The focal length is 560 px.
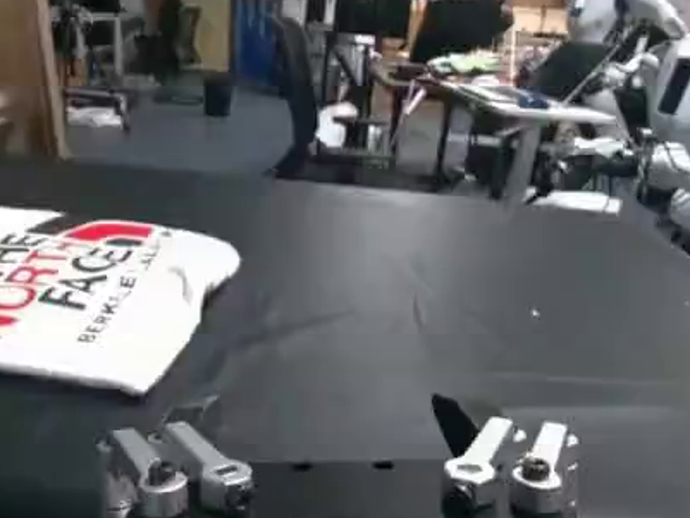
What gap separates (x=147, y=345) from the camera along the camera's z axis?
360 millimetres

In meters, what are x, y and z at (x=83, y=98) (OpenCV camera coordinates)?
(-2.353, -1.436, 4.889)

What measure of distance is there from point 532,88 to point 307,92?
0.922 metres

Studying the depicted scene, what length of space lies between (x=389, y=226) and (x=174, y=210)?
253 mm

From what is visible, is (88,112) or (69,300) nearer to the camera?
(69,300)

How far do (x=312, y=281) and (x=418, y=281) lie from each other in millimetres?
104

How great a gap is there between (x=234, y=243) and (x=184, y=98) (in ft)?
18.740

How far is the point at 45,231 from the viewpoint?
1.586 ft

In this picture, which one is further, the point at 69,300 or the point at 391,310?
the point at 391,310

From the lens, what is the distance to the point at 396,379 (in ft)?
1.279

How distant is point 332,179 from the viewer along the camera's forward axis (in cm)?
174.4

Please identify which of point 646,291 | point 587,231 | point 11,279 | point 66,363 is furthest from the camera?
point 587,231

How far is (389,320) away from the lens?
0.463m

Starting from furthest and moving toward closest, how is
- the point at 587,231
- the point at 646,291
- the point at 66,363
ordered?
the point at 587,231 → the point at 646,291 → the point at 66,363

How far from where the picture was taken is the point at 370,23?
2.420 m

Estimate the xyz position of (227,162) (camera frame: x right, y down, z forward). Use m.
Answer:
(-0.862, -0.702, 4.073)

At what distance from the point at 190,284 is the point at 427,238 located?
0.312m

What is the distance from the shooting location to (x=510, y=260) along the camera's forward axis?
61.9 centimetres

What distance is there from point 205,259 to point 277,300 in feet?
0.236

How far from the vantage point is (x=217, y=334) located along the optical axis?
41.2 centimetres

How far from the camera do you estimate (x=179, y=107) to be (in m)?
5.694

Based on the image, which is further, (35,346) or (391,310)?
(391,310)

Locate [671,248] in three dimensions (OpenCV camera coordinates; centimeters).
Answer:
(39.9, -1.2, 71.5)
